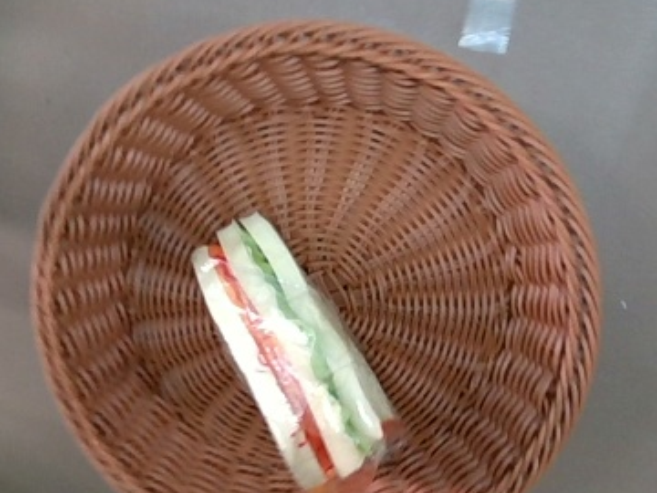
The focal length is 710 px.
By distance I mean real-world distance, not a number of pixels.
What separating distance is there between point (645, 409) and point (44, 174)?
15.02 inches

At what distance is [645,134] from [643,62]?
38mm

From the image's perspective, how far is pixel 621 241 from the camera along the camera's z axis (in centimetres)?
40.3

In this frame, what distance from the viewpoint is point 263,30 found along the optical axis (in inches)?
13.40

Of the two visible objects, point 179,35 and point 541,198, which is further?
point 179,35

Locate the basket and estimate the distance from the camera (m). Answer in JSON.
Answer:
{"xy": [524, 174], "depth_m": 0.350}

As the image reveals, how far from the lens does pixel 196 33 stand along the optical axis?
400 mm

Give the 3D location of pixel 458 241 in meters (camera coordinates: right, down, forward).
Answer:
(0.072, -0.002, 0.395)

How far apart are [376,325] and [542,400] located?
0.098m

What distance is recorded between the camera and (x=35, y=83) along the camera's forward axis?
1.343ft

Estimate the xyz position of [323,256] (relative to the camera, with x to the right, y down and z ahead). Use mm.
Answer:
(-3, 6, 401)

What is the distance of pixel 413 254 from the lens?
397 millimetres

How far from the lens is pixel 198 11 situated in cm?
39.8

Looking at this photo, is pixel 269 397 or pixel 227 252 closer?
pixel 269 397

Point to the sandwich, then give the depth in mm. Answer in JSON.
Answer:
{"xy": [292, 355], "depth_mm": 330}

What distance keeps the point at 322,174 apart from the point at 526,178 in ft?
0.360

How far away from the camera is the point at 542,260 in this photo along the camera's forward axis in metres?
0.368

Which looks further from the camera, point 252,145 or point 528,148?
point 252,145

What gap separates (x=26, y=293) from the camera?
430 millimetres
